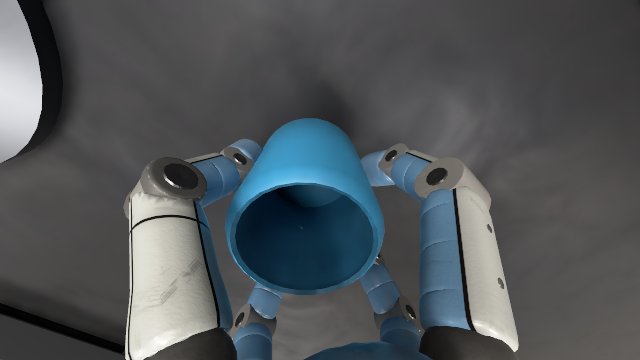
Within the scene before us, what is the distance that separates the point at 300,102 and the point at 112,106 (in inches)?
3.91

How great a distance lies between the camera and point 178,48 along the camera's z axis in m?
0.11

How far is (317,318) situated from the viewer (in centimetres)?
21.7

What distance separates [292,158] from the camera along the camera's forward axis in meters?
0.07

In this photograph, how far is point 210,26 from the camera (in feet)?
0.35

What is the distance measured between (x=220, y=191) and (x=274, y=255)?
4.2cm

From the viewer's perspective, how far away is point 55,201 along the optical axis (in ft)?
0.50

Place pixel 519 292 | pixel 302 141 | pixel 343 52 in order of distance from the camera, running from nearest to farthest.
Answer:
pixel 302 141 → pixel 343 52 → pixel 519 292

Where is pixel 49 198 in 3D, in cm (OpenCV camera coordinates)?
(-17.5, 1.2, 15.0)

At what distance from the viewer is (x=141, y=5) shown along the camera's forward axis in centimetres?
10.2

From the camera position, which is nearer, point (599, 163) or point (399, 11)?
point (399, 11)

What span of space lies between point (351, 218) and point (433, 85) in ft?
0.26

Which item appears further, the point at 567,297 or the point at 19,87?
the point at 567,297

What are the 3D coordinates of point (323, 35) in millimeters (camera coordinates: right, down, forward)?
(2, -67, 108)

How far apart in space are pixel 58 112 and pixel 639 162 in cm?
33.5

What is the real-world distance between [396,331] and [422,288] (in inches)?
2.20

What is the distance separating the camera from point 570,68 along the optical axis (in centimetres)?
11.5

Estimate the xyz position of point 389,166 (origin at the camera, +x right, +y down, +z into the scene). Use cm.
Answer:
(2.7, -0.5, 8.9)

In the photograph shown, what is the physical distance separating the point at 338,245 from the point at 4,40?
0.17 metres

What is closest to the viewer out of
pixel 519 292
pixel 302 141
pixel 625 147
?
pixel 302 141

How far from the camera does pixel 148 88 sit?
118mm

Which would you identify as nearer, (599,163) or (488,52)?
(488,52)

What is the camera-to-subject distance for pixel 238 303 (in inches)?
8.07
